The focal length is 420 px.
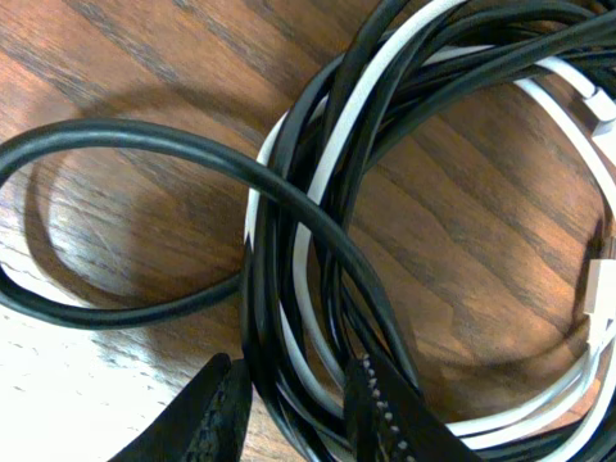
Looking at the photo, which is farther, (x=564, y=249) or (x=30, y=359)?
(x=564, y=249)

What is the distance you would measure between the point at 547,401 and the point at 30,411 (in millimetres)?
132

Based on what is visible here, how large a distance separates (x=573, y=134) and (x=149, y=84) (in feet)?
0.35

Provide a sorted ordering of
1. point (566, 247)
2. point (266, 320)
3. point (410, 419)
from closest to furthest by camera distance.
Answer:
point (410, 419)
point (266, 320)
point (566, 247)

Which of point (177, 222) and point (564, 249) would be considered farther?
point (564, 249)

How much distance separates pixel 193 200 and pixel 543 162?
0.10m

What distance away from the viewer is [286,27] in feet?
0.30

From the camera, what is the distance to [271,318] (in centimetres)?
8.6

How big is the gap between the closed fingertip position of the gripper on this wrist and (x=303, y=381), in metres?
0.005

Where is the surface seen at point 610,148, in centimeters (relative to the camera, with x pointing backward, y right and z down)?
(-10.4, 7.4, -2.0)

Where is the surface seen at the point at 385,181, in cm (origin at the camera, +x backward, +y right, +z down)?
(-10.6, 1.9, -1.2)

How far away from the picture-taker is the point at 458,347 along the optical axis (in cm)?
12.2

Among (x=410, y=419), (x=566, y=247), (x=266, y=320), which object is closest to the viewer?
(x=410, y=419)

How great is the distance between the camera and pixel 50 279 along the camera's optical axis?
8.9 cm

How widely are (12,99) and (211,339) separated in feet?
0.22

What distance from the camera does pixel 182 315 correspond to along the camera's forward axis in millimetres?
96

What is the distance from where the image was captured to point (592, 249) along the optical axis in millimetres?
129

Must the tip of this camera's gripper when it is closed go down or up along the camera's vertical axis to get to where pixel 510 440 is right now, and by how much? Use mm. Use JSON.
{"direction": "down", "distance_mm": 21}

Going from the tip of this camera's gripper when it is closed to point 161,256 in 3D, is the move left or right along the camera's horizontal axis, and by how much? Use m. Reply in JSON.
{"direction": "left", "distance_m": 0.030}

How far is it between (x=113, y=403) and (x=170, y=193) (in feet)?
0.17

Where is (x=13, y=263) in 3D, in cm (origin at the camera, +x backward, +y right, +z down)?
(-8.7, -6.3, 0.7)

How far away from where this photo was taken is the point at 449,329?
0.12 meters

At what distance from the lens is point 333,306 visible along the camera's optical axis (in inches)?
3.67

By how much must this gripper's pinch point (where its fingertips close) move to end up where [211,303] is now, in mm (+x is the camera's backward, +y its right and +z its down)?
(-2, -20, -17)

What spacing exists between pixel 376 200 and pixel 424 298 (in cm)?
3.1

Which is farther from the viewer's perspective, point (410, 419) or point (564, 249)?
point (564, 249)

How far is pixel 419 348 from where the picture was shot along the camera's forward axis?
0.12m
